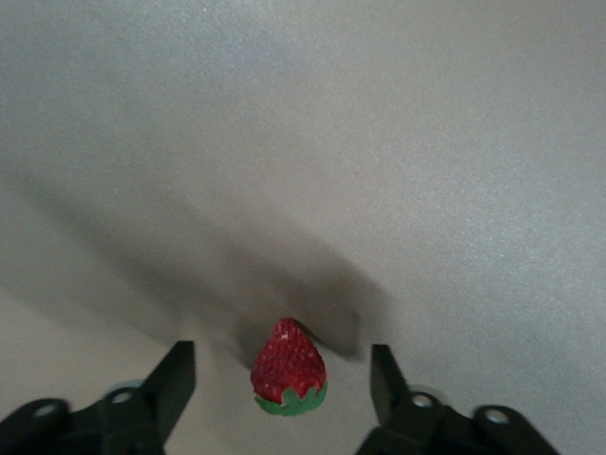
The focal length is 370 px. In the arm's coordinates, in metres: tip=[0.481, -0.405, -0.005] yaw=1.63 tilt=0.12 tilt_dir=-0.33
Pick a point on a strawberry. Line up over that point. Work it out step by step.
Strawberry: at (289, 379)
Spot straight below the gripper: (282, 370)
Offset right in the picture ≈ 0.006 m
Offset up in the picture ≈ 0.015 m, after correcting for the viewing angle (in raw pixels, the point is below the landing spot)
Picture right, in the arm's axes = (cos(yaw), sin(yaw)) = (cos(1.63), sin(1.63)) = (-0.059, 0.998)
Picture up, in the arm's axes = (-sin(yaw), cos(yaw)) = (-0.998, -0.059)
Move = offset right × picture right + offset up × picture up = 0.006 × (-0.059, 0.998) + 0.015 × (-0.998, -0.059) = (-0.015, 0.005) m
Target = tip + move = (0.481, -0.405) + (-0.015, 0.005) = (0.466, -0.400) m
Length of the move = √((-0.015)² + 0.005²) = 0.016 m
Lined up to begin with (within 0.02 m)? 0.016 < 0.02, so yes
